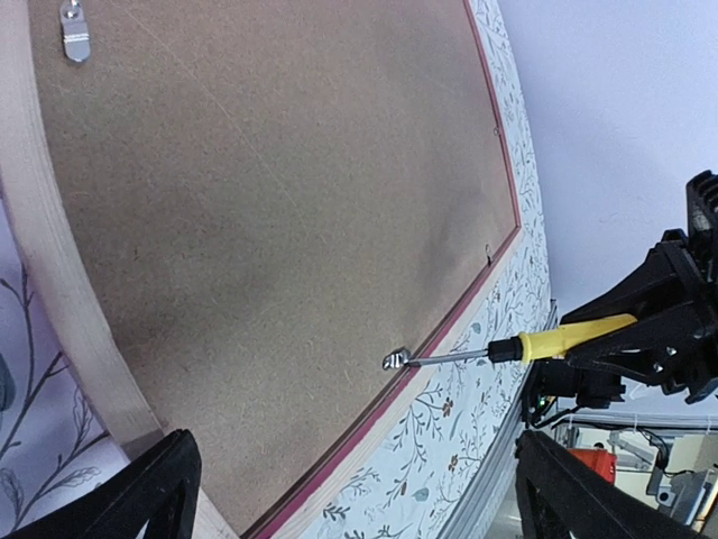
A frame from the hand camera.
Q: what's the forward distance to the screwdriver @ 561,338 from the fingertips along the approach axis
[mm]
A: Around 95 mm
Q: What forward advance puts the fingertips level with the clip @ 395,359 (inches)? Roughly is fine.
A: Around 4 in
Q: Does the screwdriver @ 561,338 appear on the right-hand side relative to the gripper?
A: Yes
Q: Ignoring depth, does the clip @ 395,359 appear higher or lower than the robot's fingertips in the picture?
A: Higher
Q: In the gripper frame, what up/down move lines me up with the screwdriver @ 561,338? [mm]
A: 34 mm down
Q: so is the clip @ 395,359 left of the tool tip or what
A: No
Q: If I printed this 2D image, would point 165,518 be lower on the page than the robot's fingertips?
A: Yes
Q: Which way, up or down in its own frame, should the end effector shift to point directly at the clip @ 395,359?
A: Down
